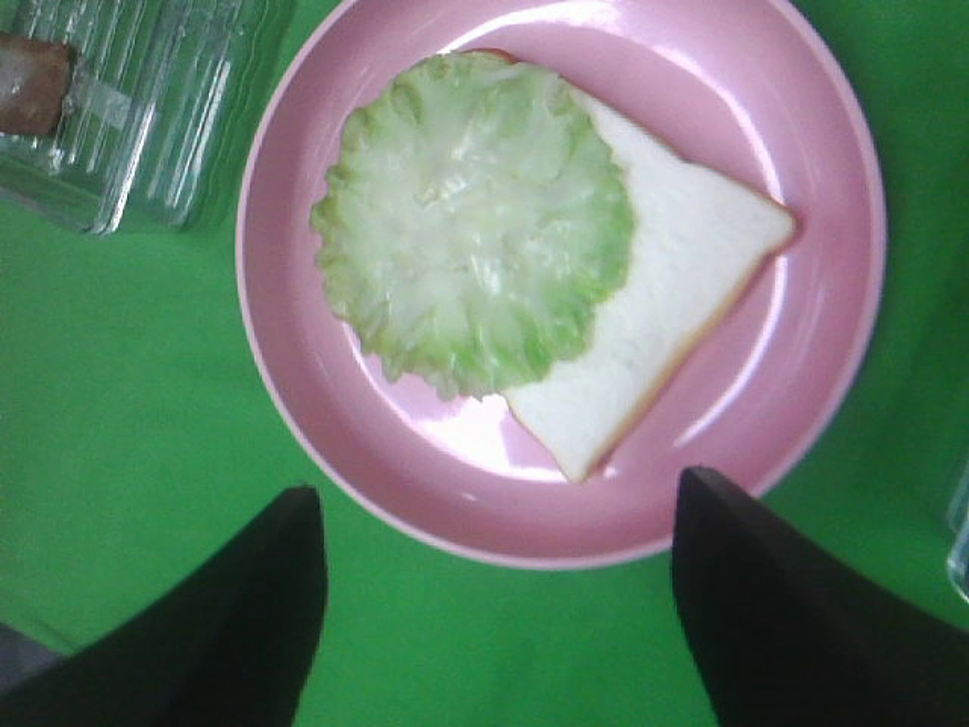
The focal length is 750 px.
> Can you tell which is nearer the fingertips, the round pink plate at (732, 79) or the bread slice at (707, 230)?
bread slice
